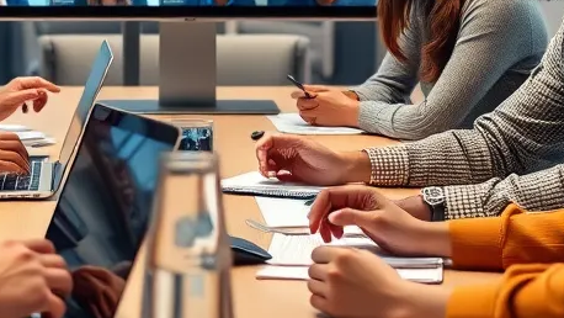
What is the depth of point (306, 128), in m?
2.86
